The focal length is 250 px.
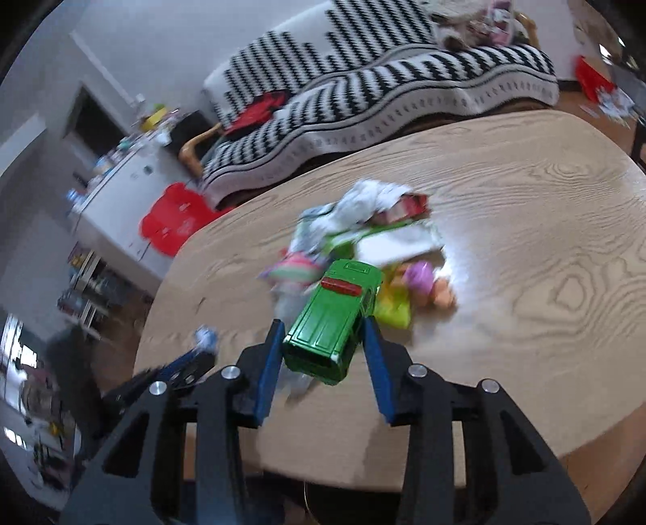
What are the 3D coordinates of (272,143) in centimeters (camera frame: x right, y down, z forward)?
(-19.6, -46.1, 84.4)

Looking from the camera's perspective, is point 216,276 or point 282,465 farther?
point 216,276

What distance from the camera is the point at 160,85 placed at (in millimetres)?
1134

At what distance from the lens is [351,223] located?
0.267 metres

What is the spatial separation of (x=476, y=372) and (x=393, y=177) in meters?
0.312

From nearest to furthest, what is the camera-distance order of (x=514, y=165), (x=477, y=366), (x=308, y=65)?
1. (x=477, y=366)
2. (x=514, y=165)
3. (x=308, y=65)

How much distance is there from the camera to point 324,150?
81.2 centimetres

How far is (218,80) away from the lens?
1.067m

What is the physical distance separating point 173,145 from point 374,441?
1.762m

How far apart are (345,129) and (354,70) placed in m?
0.506

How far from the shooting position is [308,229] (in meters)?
0.381

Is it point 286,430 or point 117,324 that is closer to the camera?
point 286,430

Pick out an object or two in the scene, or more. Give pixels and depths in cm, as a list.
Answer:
- green toy car (335,319): 12.2 cm
- small doll (432,287): 21.5 cm

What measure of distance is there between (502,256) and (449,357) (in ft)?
0.404

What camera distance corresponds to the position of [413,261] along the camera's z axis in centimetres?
27.1

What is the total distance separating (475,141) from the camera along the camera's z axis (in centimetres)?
32.8

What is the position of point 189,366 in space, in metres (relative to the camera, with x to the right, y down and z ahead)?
(-0.123, 0.093, 0.189)

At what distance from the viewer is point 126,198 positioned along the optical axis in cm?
101.9
